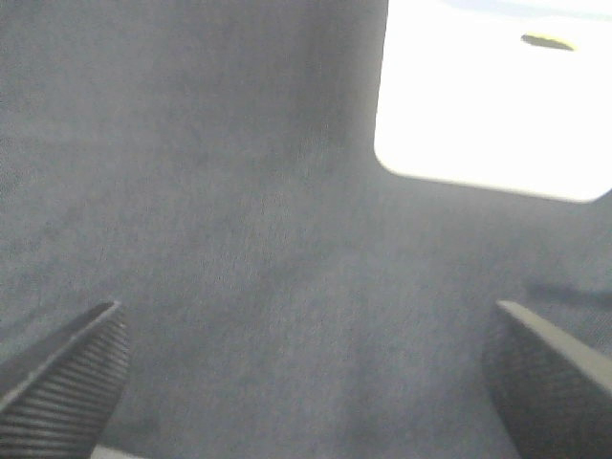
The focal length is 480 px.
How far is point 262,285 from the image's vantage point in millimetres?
396

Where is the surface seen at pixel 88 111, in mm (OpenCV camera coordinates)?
(-219, -102, 486)

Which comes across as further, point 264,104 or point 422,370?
point 264,104

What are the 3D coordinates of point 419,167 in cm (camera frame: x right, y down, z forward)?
(10.1, -4.1, 42.9)

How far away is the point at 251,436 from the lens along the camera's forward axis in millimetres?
344

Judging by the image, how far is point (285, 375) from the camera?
1.190 feet

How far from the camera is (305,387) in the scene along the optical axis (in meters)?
0.358

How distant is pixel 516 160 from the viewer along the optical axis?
38.6 centimetres

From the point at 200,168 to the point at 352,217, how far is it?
0.151 metres

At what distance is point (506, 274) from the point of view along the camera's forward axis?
396mm

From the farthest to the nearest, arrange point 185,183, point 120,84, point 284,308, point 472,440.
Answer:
point 120,84
point 185,183
point 284,308
point 472,440

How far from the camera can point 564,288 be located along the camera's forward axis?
38.9 centimetres

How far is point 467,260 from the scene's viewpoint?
40.2 cm

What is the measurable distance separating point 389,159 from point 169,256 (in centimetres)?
21.2

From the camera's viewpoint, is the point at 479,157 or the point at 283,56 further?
the point at 283,56

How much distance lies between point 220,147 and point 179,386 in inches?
8.59

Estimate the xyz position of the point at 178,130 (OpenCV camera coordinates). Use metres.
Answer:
(-0.126, -0.081, 0.472)

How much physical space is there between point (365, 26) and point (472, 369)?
1.217ft

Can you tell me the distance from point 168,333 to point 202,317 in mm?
28

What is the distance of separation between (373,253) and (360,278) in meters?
0.025

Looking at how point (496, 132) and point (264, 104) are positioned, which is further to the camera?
point (264, 104)

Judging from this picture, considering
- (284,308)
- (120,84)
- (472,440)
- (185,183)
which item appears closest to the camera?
(472,440)

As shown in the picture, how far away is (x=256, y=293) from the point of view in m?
0.393
